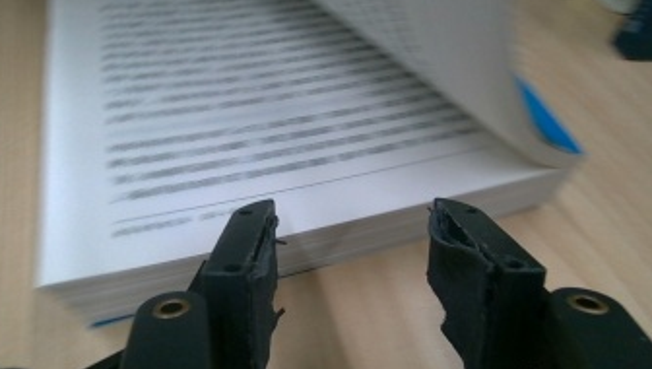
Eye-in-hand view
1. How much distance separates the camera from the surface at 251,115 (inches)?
5.9 inches
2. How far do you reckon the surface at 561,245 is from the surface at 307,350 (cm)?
10.3 centimetres
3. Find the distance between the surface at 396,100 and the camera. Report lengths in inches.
6.4 inches
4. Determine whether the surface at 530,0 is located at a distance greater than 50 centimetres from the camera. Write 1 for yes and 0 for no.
0
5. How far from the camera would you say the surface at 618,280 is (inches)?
6.0 inches
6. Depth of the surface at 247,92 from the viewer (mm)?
157 millimetres
